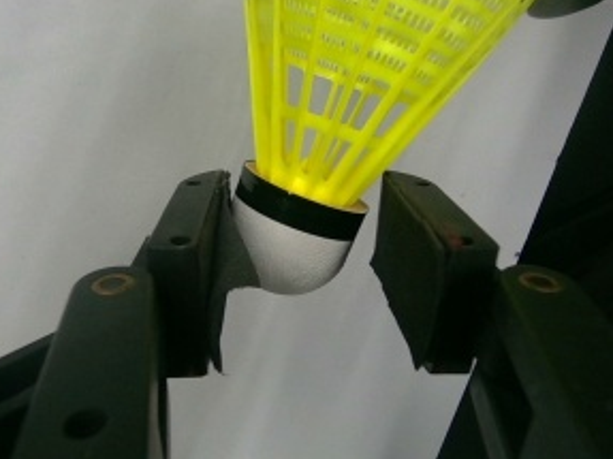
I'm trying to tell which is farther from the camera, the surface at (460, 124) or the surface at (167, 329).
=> surface at (460, 124)
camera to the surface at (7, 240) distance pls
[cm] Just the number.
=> 14.9
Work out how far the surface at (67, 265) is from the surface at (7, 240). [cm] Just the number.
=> 2.1
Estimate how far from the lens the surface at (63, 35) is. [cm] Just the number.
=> 14.6
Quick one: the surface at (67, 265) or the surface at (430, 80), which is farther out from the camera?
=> surface at (67, 265)
